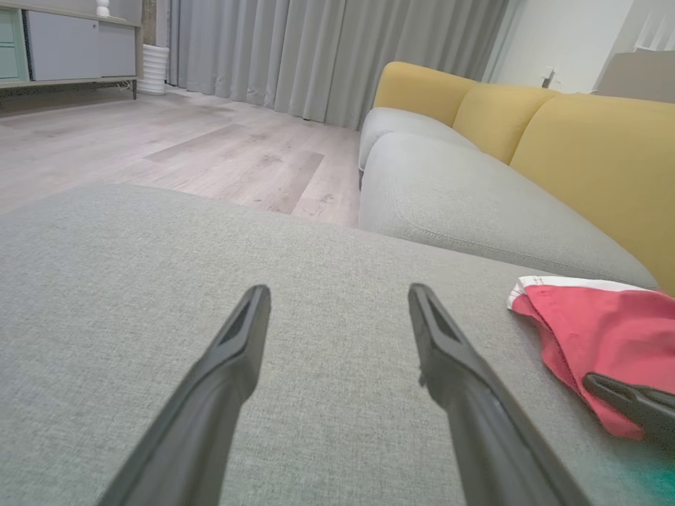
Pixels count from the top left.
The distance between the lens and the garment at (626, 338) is 255 mm.
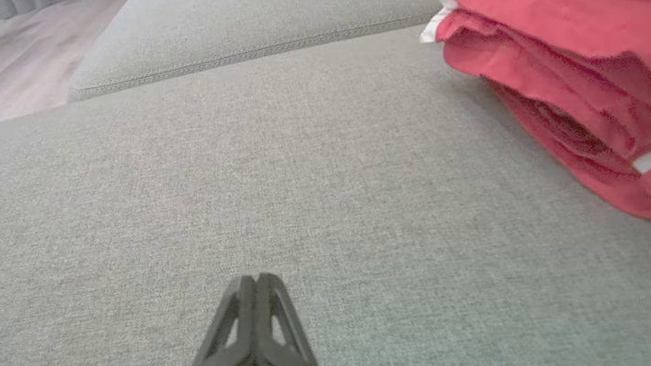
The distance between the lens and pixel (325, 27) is 584 mm.
